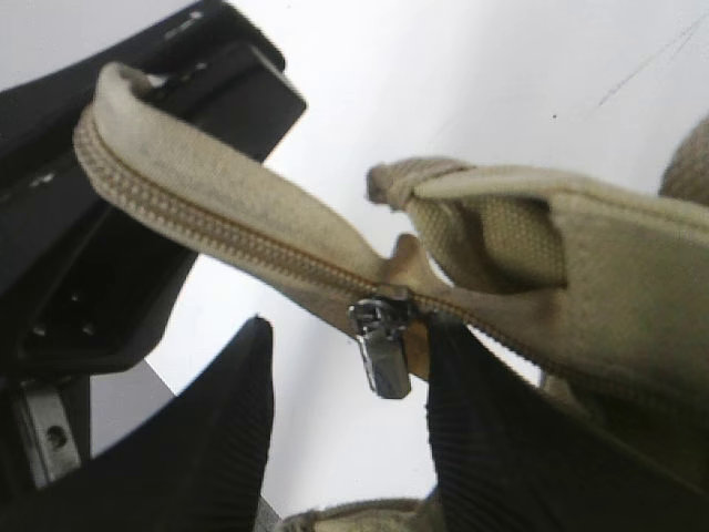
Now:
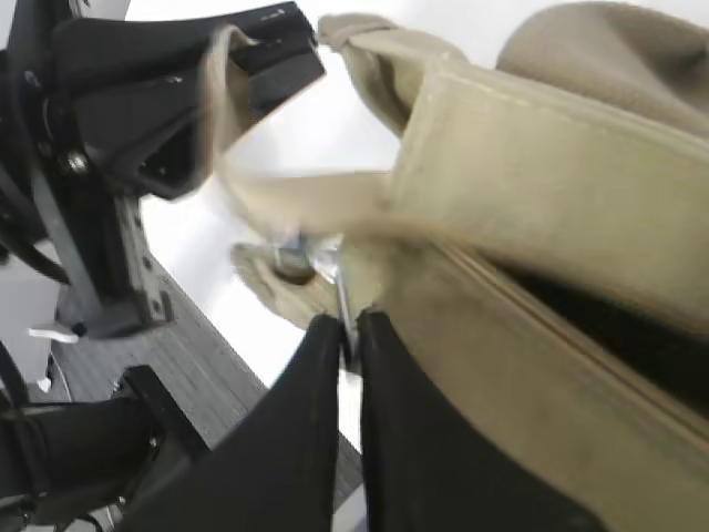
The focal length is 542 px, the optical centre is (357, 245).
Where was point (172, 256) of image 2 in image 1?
hidden
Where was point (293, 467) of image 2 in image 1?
on the gripper
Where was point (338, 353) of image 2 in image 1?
on the gripper
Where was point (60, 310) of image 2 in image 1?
hidden
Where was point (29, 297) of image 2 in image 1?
hidden
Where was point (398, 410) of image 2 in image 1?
on the gripper
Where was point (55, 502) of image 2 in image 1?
out of view
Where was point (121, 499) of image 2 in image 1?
out of view
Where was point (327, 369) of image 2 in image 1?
on the gripper
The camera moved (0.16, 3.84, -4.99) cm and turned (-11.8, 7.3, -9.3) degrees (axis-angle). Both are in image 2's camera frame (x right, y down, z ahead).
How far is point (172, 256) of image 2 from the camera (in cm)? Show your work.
In image 1: hidden, so can't triangulate
Depth by eye ≈ 51.1 cm
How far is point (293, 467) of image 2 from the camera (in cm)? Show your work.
In image 1: it moves with the camera, so can't triangulate
Depth by eye ≈ 6.7 cm
